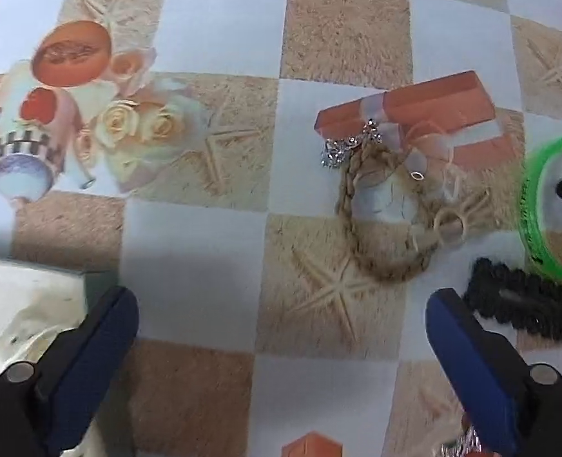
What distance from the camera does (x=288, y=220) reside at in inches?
6.98

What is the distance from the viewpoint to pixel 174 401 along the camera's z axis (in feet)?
0.57

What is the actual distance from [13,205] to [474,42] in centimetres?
26.4

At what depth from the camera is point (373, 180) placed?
178mm

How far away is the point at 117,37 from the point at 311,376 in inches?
7.69

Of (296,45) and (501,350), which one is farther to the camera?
(296,45)

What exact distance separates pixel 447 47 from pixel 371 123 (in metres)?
0.06

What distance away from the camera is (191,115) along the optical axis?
17.8cm

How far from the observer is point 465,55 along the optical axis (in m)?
0.18

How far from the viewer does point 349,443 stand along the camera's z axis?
17.4 cm

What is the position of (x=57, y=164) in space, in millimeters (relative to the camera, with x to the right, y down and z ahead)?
(-114, -30, 177)

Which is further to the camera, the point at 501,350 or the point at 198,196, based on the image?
the point at 198,196

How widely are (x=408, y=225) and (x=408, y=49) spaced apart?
0.09 m

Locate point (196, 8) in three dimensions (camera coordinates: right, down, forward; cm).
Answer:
(-4.4, -11.3, 18.0)

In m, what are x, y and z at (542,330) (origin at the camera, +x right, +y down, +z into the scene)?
(0.133, 0.057, 0.169)

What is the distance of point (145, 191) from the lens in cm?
17.7

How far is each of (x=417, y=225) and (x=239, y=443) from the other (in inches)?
5.30

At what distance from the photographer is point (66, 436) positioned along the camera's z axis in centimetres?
6.8

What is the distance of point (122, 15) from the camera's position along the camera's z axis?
180 mm

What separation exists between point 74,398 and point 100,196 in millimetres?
122
